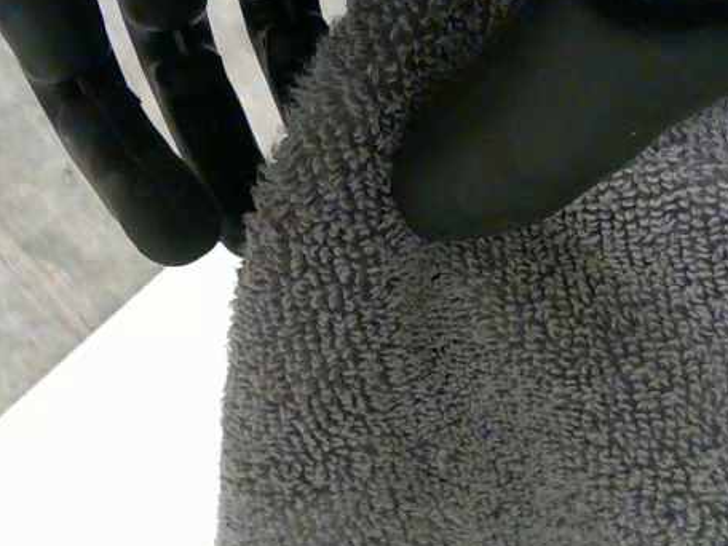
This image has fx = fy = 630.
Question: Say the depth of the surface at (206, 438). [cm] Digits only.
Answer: 42.3

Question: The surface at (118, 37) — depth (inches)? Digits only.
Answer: 27.5

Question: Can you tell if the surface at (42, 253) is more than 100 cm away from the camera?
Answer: No

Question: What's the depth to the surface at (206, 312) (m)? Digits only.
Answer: 0.581

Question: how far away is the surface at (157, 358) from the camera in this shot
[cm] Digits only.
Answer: 55.6

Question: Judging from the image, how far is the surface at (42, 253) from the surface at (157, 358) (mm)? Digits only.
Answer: 213

